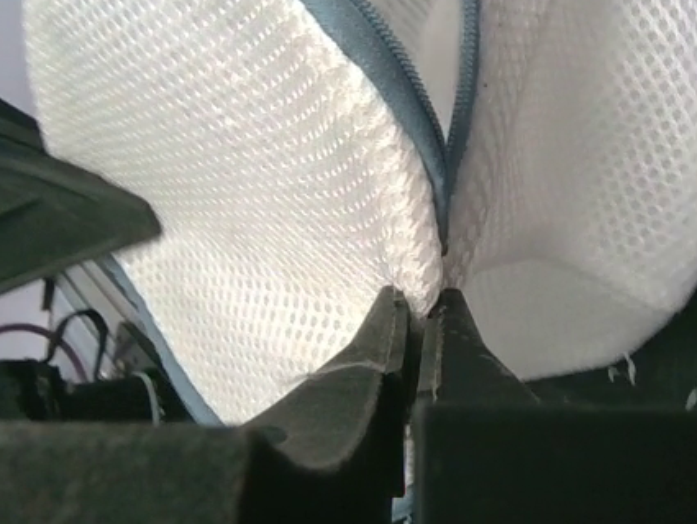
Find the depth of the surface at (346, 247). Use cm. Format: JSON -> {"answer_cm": 15.9}
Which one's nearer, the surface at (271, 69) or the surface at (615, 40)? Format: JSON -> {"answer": "surface at (271, 69)"}
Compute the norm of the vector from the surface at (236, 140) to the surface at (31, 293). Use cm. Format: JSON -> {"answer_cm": 70.4}
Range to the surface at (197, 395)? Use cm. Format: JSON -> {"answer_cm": 22.8}
